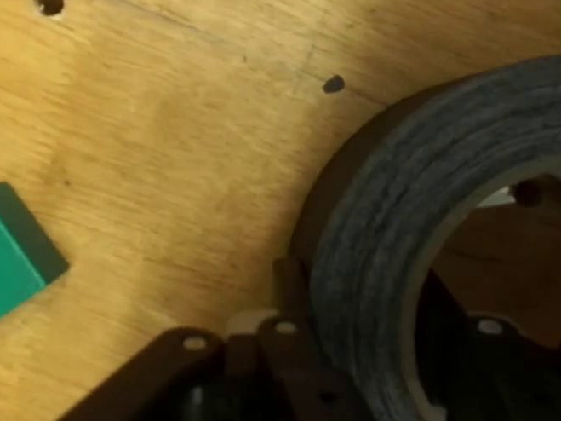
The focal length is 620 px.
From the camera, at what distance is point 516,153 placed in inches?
5.70

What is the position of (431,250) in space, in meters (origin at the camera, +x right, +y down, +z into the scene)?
(0.035, 0.009, 0.147)

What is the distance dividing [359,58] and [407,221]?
6.6 cm

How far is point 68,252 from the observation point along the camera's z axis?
19.3 centimetres

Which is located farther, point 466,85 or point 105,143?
point 105,143

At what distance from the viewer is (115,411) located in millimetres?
97

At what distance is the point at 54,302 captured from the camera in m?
0.194

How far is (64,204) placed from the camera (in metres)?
0.191

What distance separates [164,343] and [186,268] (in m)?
0.079

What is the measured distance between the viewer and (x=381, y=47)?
190 millimetres

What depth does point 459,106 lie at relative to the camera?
143 millimetres

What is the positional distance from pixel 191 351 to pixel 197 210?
0.274 ft

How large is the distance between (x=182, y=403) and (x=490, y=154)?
3.43 inches

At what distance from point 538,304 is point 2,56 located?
183mm

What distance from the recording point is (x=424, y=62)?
0.629ft

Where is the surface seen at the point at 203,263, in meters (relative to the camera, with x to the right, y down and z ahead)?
(-0.024, 0.017, 0.196)

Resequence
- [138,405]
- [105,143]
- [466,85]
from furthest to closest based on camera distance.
[105,143]
[466,85]
[138,405]

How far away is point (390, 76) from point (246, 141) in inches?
1.87

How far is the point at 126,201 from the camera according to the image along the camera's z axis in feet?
0.629

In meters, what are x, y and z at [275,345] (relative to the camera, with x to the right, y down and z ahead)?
(-0.001, 0.026, 0.120)

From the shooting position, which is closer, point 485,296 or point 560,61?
point 560,61

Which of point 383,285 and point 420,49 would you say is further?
point 420,49

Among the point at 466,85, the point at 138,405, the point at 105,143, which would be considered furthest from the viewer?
the point at 105,143
